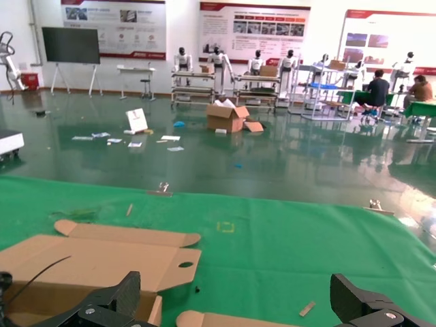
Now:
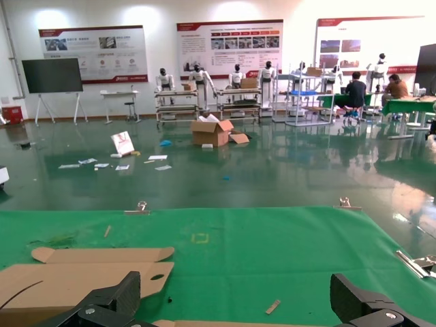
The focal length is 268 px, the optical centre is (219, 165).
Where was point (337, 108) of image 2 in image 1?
[356, 105]
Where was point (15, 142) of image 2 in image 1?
[30, 108]
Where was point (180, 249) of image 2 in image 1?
[206, 237]
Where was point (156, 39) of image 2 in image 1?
[177, 16]
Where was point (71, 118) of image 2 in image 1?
[86, 90]
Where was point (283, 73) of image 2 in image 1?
[304, 63]
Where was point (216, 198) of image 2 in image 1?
[226, 185]
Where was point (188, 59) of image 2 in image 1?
[208, 40]
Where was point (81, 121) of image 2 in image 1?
[96, 94]
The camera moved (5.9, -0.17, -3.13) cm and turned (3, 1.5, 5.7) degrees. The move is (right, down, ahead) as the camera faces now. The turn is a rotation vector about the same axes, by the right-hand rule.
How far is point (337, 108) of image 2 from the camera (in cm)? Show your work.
Same point in image 1: (356, 105)
Lens distortion: small
Corrected for the turn = (356, 105) rotated by (-3, -1.5, -5.7) degrees = (340, 108)
Parallax in x = 340 - 337 = 3 px, too small to triangulate
Depth by eye: about 644.1 cm
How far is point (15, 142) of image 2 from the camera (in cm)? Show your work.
Same point in image 1: (30, 108)
Lens distortion: small
Corrected for the turn = (30, 108) rotated by (-3, -1.5, -5.7) degrees = (17, 141)
Parallax in x = 17 - 15 = 2 px, too small to triangulate
Depth by eye: about 480.1 cm
